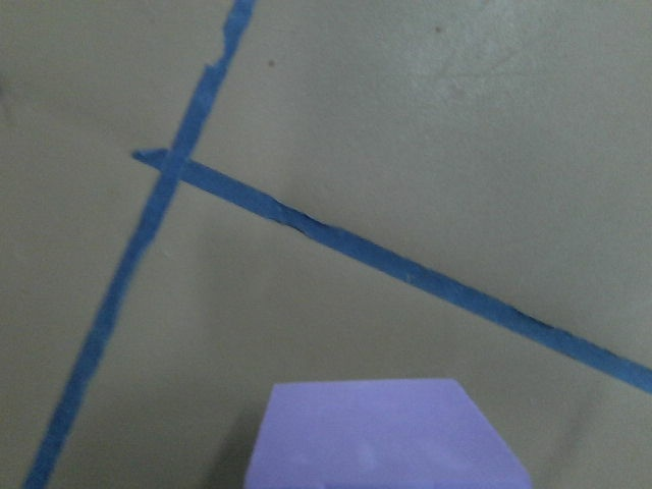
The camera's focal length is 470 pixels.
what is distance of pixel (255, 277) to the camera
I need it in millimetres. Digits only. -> 207
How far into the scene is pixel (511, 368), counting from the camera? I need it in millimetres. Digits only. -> 209
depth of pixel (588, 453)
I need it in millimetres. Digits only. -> 210
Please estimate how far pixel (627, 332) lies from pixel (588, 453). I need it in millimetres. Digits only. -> 57
